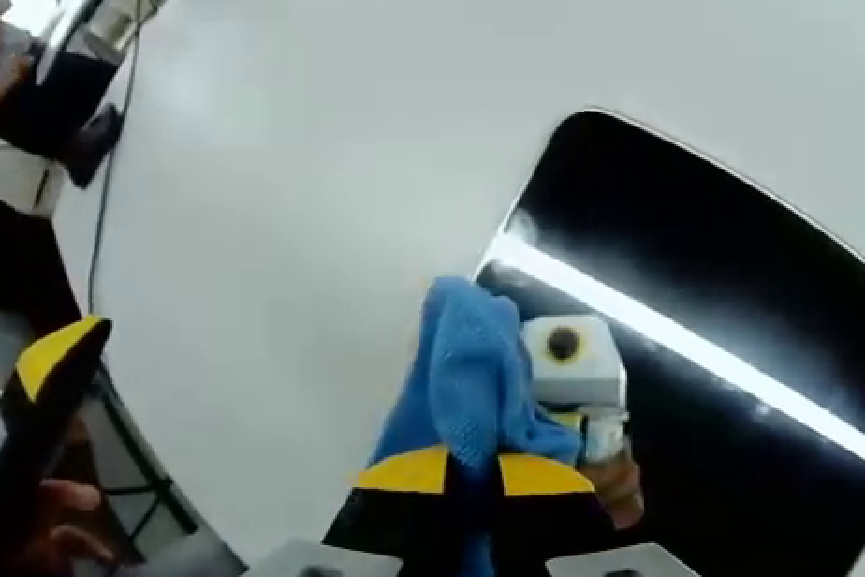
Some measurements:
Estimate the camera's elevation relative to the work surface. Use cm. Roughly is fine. 14cm.
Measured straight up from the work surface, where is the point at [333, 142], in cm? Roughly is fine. 0cm.
